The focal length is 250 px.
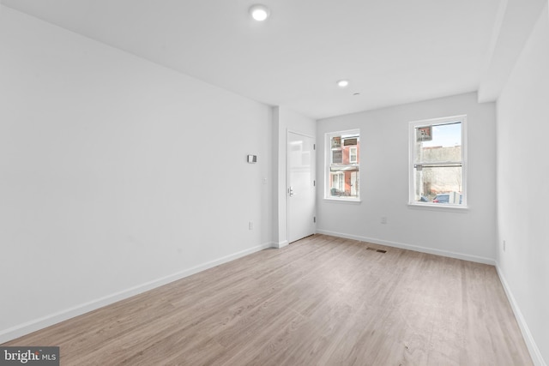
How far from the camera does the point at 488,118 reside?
3.56 metres

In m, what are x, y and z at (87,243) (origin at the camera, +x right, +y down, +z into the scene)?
(-1.74, 0.56, 2.30)

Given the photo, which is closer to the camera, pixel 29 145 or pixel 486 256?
pixel 29 145

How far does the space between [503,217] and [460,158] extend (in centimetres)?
119

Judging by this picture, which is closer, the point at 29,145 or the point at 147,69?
the point at 29,145

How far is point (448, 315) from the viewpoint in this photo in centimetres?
225

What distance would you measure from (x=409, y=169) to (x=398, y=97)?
4.03ft

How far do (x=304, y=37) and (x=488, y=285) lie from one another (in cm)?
341

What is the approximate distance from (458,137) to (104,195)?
15.9 ft

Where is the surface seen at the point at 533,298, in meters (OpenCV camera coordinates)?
(1.87, 0.84, 1.78)

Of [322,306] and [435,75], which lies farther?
[435,75]

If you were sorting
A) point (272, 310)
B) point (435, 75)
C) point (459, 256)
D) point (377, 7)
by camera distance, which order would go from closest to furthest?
point (377, 7) → point (272, 310) → point (435, 75) → point (459, 256)

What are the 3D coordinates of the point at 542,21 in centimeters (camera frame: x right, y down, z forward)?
(177, -107, 163)

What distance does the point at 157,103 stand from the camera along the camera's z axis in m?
2.81

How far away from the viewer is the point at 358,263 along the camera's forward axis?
11.8ft

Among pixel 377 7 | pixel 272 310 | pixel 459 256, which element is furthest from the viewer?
pixel 459 256

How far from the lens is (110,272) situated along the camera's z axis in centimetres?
245

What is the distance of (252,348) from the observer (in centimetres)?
183

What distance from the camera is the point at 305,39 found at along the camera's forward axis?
7.59 ft

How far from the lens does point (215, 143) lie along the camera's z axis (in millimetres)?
3451

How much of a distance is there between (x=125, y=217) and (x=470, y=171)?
4654mm

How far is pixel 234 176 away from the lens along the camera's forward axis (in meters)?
3.73

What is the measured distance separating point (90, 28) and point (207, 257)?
2750 mm
